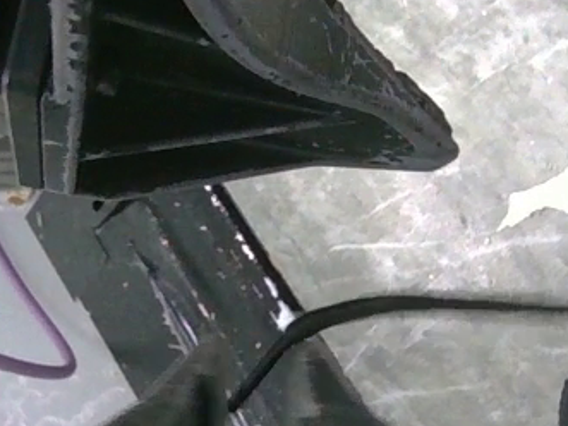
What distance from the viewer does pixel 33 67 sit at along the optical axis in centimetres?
11.1

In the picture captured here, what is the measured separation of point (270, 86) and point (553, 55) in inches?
7.70

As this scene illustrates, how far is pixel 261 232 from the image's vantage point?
0.371 meters

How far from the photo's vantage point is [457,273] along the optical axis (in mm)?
315

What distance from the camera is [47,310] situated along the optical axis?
46.1 cm

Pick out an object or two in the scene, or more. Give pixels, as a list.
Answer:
- black lace (441, 303)

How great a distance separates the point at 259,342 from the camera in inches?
14.78

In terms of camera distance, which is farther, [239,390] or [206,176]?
[239,390]

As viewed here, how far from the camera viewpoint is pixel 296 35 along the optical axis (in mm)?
99

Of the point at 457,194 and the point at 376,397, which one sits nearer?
the point at 457,194

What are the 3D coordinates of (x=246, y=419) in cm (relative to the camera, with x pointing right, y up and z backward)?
(-2.0, -10.8, -38.2)

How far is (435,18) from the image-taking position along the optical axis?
31.4cm

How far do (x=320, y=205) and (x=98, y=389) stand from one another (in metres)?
0.190

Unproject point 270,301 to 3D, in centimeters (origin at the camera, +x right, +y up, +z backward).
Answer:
(-0.7, -4.4, -37.0)

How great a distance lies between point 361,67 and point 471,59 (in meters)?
0.205

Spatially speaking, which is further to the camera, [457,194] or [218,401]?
[457,194]

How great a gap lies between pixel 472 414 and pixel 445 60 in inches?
5.90

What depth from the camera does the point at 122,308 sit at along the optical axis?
0.423m
